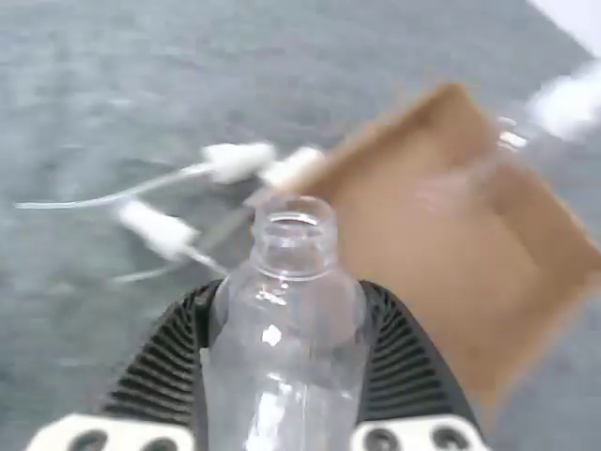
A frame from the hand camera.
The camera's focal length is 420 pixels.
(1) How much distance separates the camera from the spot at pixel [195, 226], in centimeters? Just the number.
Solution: 27.5
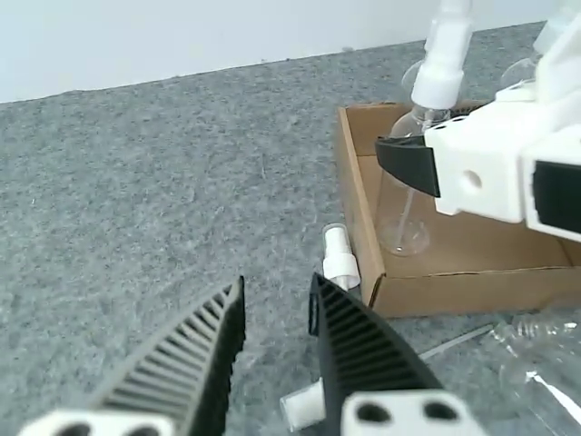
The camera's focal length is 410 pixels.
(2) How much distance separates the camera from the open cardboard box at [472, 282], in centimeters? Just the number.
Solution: 22.7
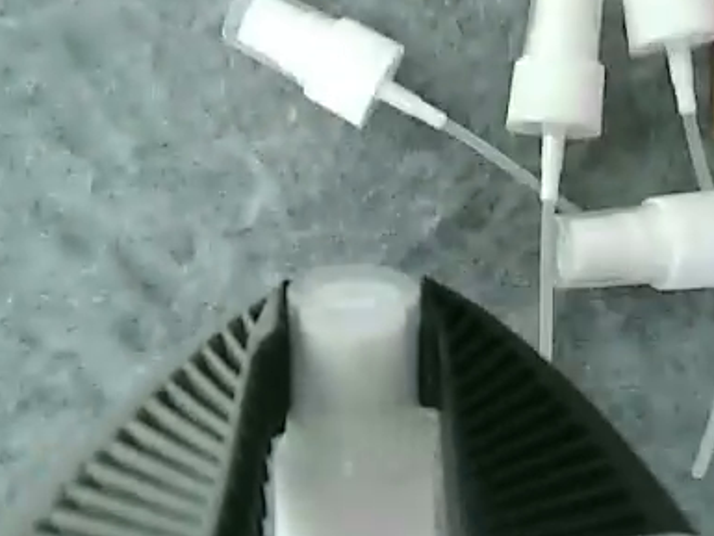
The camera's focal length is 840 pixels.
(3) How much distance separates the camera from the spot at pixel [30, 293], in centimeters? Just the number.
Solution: 22.5
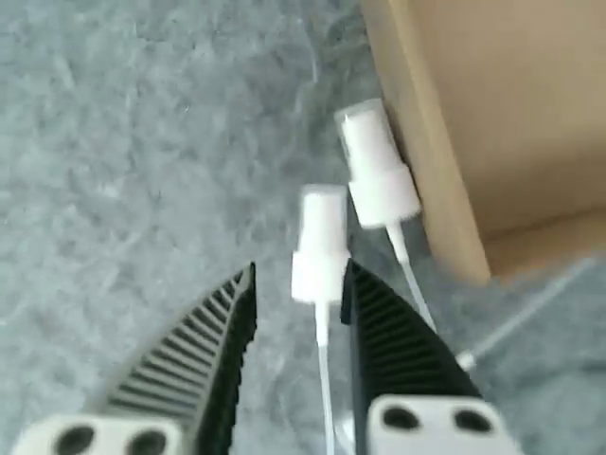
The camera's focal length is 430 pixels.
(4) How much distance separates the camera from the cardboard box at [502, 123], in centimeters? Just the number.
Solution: 17.0
